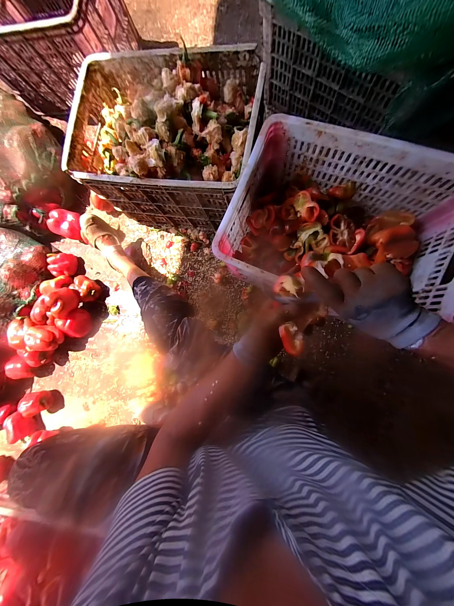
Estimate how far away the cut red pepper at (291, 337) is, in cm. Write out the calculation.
Opposite edges: (287, 323), (297, 356)
Physical size ≈ 5.3 cm
Size in the image = sqrt((297 - 287)^2 + (356 - 323)^2) = 34 px
Focal length ≈ 200 px
Distance = focal length * physical size / size in the image = 200 * 5.3 / 34 = 31.2 cm
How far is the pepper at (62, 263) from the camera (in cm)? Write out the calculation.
Opposite edges: (47, 264), (78, 264)
Physical size ≈ 13.0 cm
Size in the image = 78 - 47 = 31 px
Distance = focal length * physical size / size in the image = 200 * 13.0 / 31 = 83.9 cm
